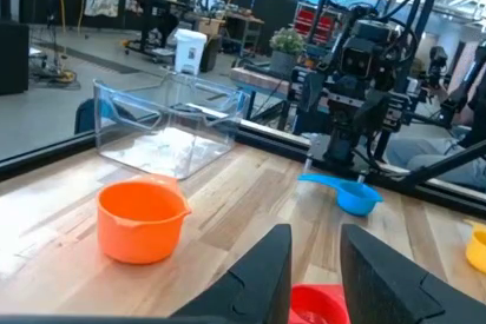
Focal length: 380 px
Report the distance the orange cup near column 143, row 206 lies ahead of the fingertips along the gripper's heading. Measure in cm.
27.9 cm
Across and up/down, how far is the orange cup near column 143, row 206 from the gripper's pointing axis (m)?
0.165 m left and 0.116 m down
